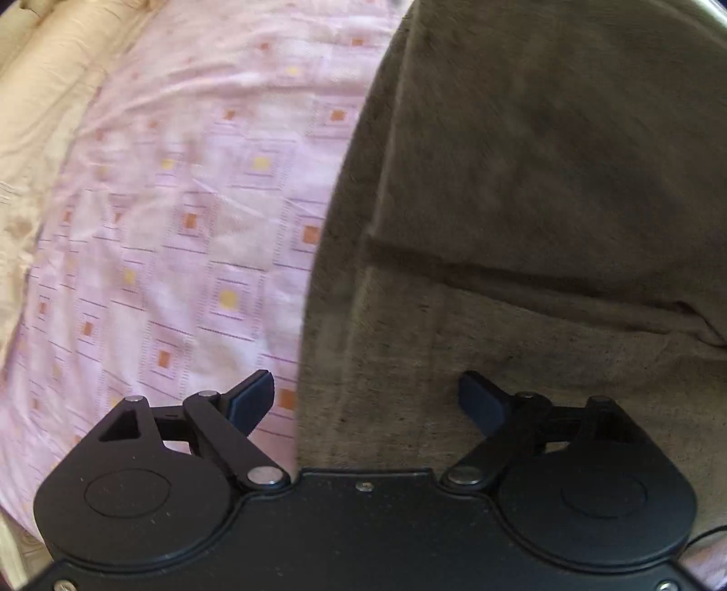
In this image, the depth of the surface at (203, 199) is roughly 19.6 cm.
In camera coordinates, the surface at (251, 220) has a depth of 18.8 cm.
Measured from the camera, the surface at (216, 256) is 18.6 cm away.
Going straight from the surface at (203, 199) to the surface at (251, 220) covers 4.2 cm.
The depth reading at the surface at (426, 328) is 13.2 cm.
